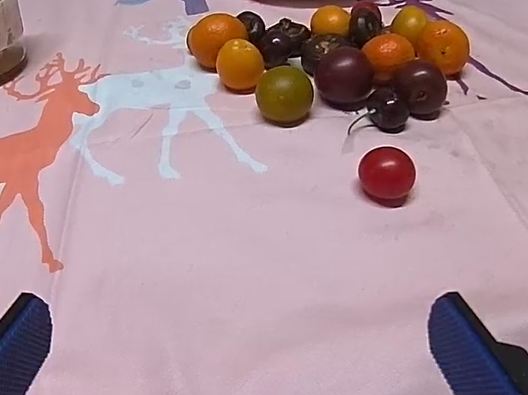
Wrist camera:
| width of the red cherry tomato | 3.3 cm |
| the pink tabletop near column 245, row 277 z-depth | 21.6 cm |
